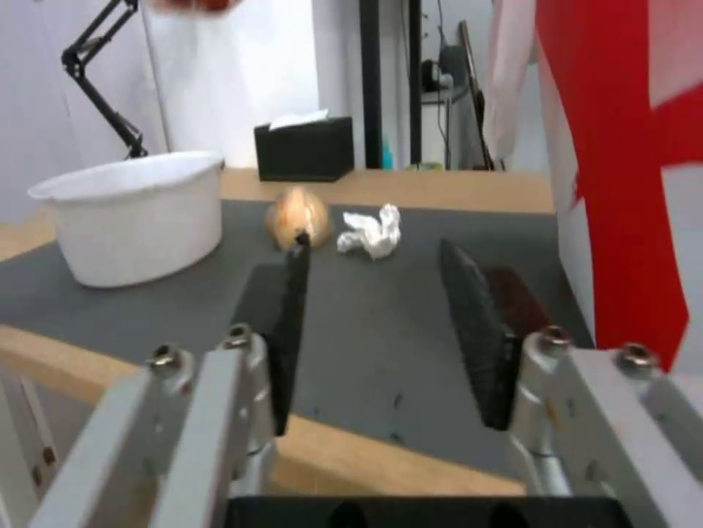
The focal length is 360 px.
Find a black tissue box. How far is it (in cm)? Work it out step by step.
Pixel: (311, 151)
Opposite edges: (257, 156), (353, 147)
Apparent size = √((353 − 257)² + (156 − 147)²) = 96 px
Physical size ≈ 24.1 cm
Distance from the camera = focal length × physical size / apparent size = 360 × 24.1 / 96 = 90.4 cm
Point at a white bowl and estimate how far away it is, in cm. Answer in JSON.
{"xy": [135, 221], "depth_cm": 40.5}
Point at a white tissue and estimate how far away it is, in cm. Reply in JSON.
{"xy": [379, 239], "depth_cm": 42.7}
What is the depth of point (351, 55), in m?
1.068
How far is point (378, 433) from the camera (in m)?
0.241
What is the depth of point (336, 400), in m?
0.268
